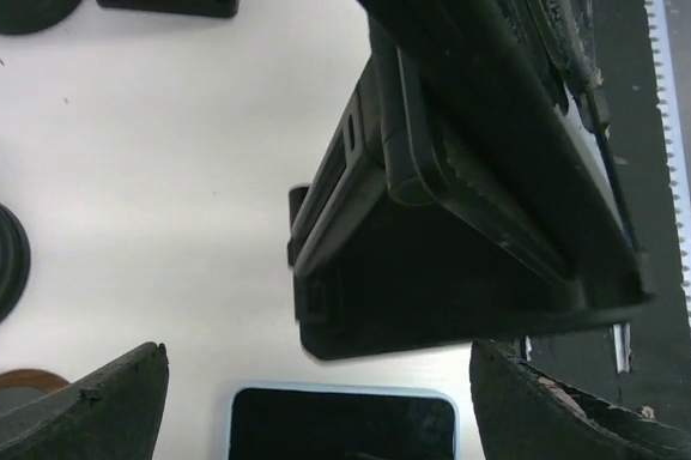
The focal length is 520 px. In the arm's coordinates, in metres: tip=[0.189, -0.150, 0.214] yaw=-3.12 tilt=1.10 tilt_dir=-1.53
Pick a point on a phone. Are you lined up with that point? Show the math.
Phone: pixel (335, 446)
Going straight down, the gripper lands at: (321, 360)
Gap right in the picture ≈ 0.000 m
Gap up in the picture ≈ -0.041 m
Picture right, in the arm's axes = (cos(yaw), sin(yaw)) = (cos(-3.12), sin(-3.12)) = (-1.000, -0.022)
Picture up, in the arm's axes = (-sin(yaw), cos(yaw)) = (0.022, -1.000)
Move = gap right × picture right + gap up × picture up = 0.000 × (-1.000, -0.022) + (-0.041) × (0.022, -1.000) = (-0.001, 0.041) m
Goal = tip + move = (0.189, -0.150) + (-0.001, 0.041) = (0.188, -0.109) m
Distance to move = √((-0.001)² + 0.041²) = 0.041 m
Lined up (within 0.02 m)? 0.041 ≥ 0.02, so no
